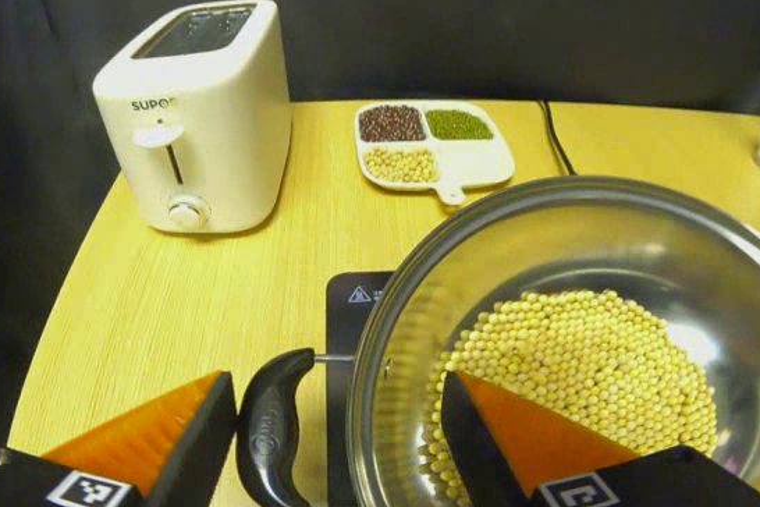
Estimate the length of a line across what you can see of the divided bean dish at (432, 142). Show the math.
True size ~ 15.3 cm
Edges: (358, 153), (511, 153)
Size in pixels = 511 - 358 = 153 px
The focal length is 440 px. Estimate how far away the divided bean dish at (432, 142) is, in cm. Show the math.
Depth = focal length * true size / size in pixels = 440 * 15.3 / 153 = 44.0 cm
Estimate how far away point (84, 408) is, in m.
0.23
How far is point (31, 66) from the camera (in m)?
0.41
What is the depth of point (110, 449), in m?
0.09
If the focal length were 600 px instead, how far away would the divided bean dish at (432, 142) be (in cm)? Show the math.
Depth = focal length * true size / size in pixels = 600 * 15.3 / 153 = 60.0 cm
